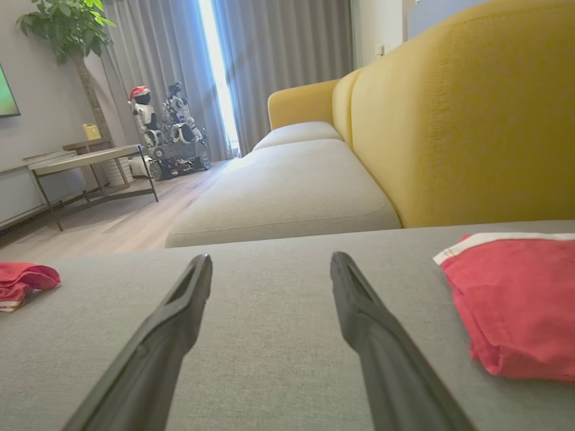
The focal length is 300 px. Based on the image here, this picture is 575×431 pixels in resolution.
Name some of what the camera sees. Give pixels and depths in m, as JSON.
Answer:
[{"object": "leafy green plant", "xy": [68, 24], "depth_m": 2.715}, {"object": "wall", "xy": [31, 96], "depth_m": 2.584}]

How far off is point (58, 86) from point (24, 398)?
3758mm

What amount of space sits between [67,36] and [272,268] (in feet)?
12.077

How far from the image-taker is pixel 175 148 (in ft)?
11.142

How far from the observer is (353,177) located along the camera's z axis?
843 mm

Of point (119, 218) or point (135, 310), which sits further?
point (119, 218)

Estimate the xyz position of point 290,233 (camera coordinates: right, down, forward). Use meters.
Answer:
(0.006, 0.039, 0.645)

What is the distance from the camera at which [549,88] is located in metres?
0.478

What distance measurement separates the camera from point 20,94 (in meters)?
2.471

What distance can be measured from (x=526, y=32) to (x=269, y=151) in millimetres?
1077

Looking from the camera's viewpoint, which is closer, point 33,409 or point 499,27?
point 33,409

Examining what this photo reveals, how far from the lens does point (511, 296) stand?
0.218 m

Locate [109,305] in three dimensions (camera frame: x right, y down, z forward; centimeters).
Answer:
(-21.9, 11.0, 33.8)

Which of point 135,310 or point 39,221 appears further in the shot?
point 39,221

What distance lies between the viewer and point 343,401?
0.635 feet

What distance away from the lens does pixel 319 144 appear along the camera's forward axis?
1420 mm

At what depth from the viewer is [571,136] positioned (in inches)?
19.61

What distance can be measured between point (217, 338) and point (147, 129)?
383.9cm
